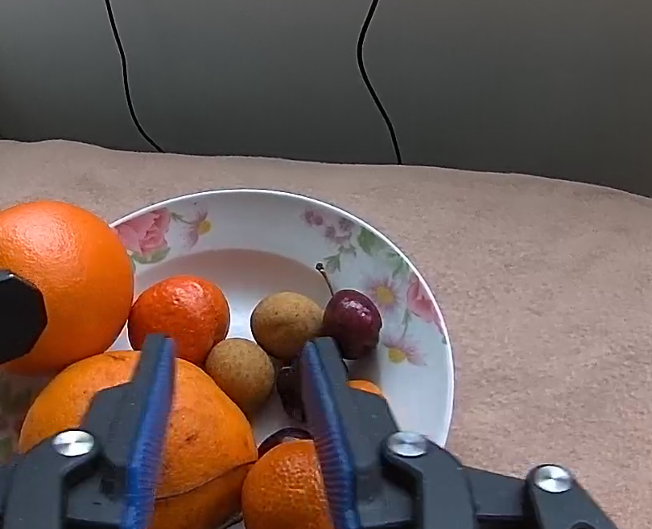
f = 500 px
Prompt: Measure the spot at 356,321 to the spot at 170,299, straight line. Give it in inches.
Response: 2.6 inches

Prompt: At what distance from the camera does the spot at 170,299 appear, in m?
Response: 0.173 metres

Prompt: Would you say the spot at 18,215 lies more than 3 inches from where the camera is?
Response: Yep

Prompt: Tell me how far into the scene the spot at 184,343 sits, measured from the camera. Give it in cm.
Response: 17.1 centimetres

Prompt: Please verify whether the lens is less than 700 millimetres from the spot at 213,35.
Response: Yep

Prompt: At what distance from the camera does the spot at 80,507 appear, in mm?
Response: 62 millimetres

